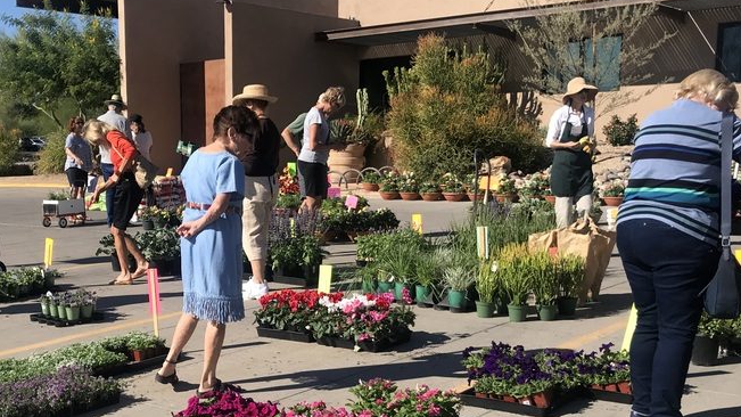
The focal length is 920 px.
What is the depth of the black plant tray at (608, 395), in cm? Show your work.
Opposite edges: (589, 388), (631, 395)
Real size ≈ 26.3 cm
Apparent size = √((631 − 589)² + (395 − 388)²) = 43 px
Depth = focal length × real size / apparent size = 920 × 26.3 / 43 = 562.7 cm
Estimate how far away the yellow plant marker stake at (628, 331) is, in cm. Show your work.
Opposite edges: (635, 307), (624, 351)
Real size ≈ 30.6 cm
Apparent size = √((635 − 624)² + (351 − 307)²) = 45 px
Depth = focal length × real size / apparent size = 920 × 30.6 / 45 = 625.6 cm
